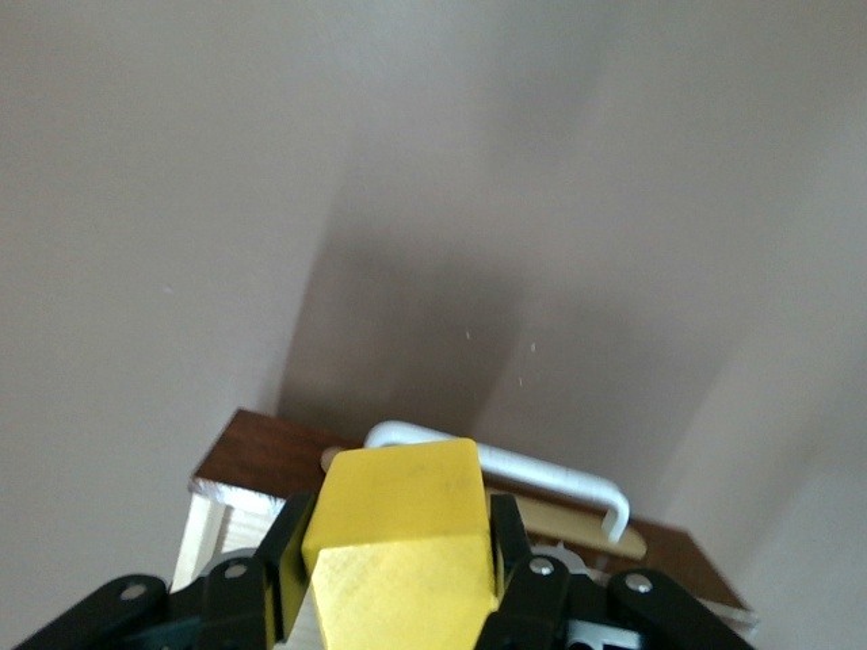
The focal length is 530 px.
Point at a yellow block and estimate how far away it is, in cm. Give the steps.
Location: (396, 549)
Opposite edges: (304, 560), (489, 541)
Size in pixels = sqrt((489 - 304)^2 + (560 - 541)^2) = 186 px
Real size ≈ 4.9 cm
Depth = focal length * real size / size in pixels = 530 * 4.9 / 186 = 14.0 cm
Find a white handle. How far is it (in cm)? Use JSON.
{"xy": [591, 488], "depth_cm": 31.4}
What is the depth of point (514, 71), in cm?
35.4
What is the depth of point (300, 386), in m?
0.428
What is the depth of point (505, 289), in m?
0.408
